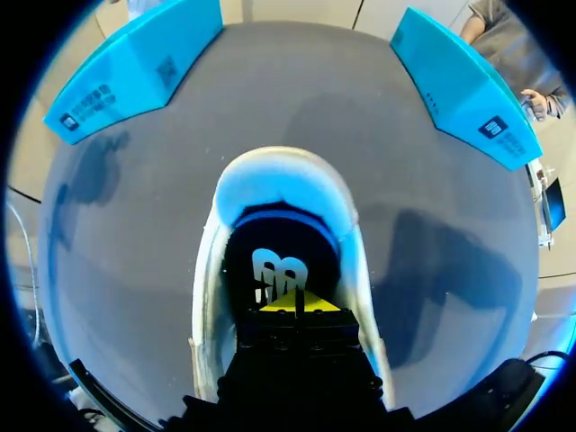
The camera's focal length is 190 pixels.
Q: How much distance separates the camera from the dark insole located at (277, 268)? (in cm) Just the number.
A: 9.4
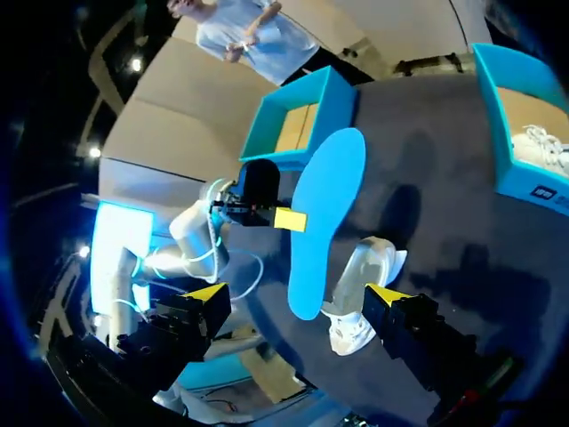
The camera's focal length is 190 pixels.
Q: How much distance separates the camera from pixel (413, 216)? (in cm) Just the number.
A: 34.2
